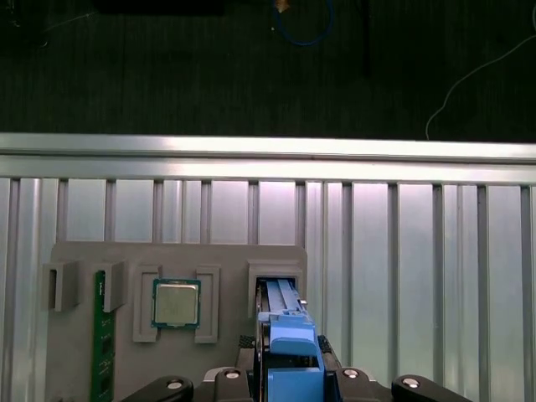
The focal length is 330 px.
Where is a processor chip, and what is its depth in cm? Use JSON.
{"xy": [176, 296], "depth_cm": 25.1}
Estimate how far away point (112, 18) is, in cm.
109.1
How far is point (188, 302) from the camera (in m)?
0.251
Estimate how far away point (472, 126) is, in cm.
112.6
